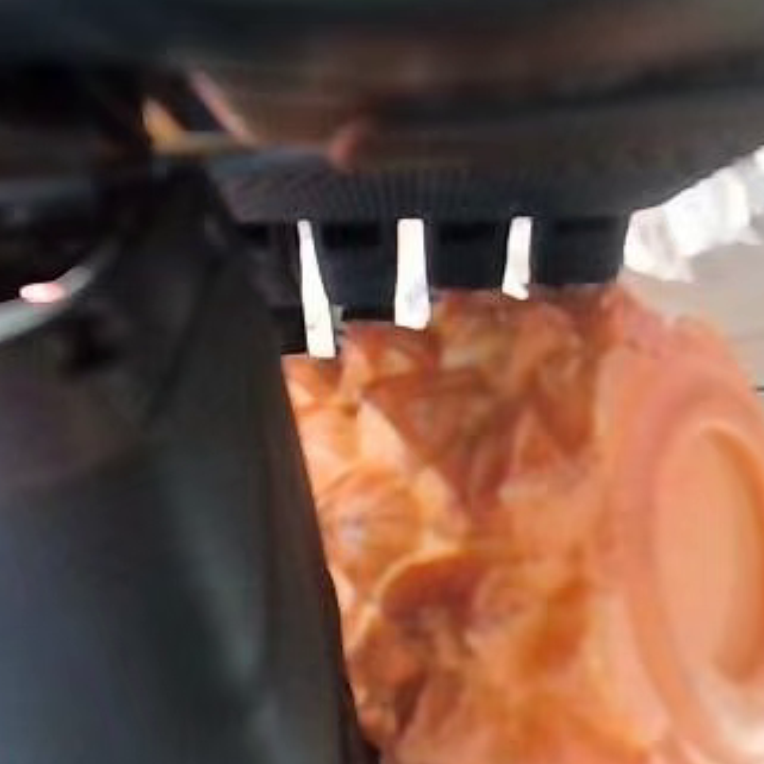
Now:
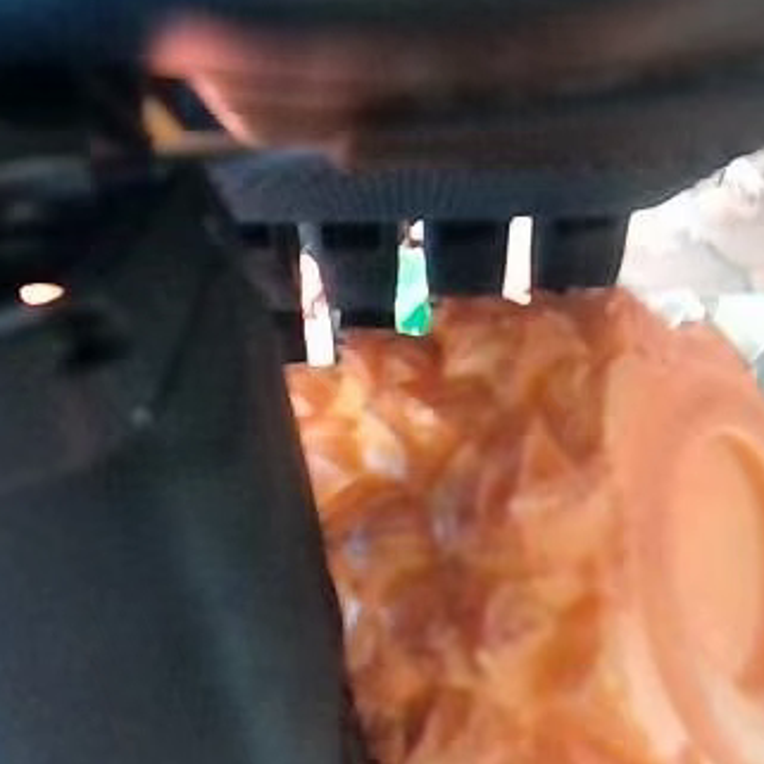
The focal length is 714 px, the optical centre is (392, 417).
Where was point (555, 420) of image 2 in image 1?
moved
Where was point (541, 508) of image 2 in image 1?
moved
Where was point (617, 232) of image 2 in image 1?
on the gripper
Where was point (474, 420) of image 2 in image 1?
moved
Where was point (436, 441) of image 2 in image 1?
moved
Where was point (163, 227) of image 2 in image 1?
on the gripper
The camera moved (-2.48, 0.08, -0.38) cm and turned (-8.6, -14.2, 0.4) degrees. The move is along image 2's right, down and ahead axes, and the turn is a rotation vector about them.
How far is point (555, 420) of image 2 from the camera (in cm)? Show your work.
Match in image 1: it moved, so can't triangulate
Estimated depth ≈ 8.3 cm
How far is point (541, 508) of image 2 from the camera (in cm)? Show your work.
Match in image 1: it moved, so can't triangulate
Estimated depth ≈ 7.7 cm
